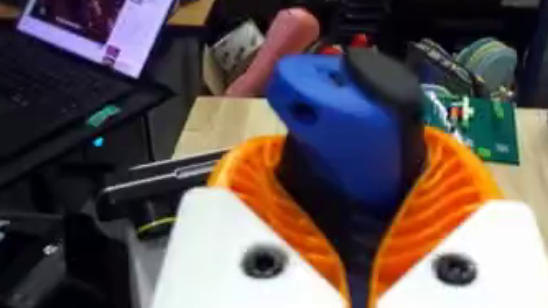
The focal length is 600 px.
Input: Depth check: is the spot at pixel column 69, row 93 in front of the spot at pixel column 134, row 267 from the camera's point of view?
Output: nope
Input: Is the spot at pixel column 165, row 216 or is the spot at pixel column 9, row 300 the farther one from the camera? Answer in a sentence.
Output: Of the spot at pixel column 165, row 216 and the spot at pixel column 9, row 300, the one sitting further away is the spot at pixel column 9, row 300.
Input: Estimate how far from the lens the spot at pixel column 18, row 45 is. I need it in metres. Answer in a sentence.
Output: The spot at pixel column 18, row 45 lies at roughly 1.16 m from the camera.
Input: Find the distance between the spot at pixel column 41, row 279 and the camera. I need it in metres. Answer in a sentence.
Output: From the lens, the spot at pixel column 41, row 279 is about 0.38 m away.
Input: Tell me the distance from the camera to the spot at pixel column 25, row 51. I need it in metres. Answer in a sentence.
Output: As far as I can tell, the spot at pixel column 25, row 51 is 1.13 m from the camera.
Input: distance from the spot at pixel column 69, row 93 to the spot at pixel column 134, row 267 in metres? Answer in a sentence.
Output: The 3D distance between the spot at pixel column 69, row 93 and the spot at pixel column 134, row 267 comes to 0.78 m.
